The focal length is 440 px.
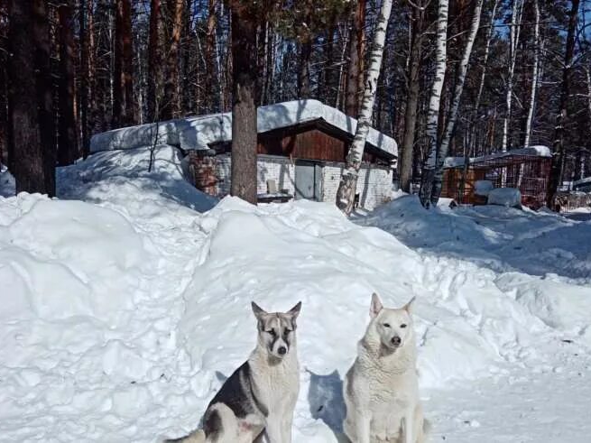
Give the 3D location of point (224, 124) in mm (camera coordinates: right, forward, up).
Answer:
(-2503, 15472, 3401)

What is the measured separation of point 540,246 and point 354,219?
16.6 ft

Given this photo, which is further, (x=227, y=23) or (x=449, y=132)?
(x=227, y=23)

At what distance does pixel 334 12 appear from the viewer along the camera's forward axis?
10450 millimetres

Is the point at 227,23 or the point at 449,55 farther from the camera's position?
the point at 227,23

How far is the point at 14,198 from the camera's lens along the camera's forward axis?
25.7 ft

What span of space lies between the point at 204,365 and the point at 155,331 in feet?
3.60

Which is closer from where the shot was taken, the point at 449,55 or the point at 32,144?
the point at 32,144

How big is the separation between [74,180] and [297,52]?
2223 cm

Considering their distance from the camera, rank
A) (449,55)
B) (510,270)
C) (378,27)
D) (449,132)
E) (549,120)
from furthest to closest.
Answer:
(549,120)
(449,55)
(449,132)
(378,27)
(510,270)

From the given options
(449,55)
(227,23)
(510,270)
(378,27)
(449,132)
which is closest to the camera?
(510,270)

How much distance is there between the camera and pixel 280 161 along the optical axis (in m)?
17.0

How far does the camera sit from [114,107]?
83.5 feet

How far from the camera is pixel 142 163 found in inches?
622

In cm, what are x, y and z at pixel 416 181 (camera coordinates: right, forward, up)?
(961, 3458, 316)

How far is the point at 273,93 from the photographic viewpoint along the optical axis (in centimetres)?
3492

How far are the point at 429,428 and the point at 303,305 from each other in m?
2.32

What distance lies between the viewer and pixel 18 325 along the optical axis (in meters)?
5.32

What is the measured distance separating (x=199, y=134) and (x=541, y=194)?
69.3 ft

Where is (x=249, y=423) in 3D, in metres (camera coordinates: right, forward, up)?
(-0.40, 3.80, -1.75)

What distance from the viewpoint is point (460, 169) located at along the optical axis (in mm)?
28503

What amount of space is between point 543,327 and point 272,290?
167 inches

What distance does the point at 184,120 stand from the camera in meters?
16.6
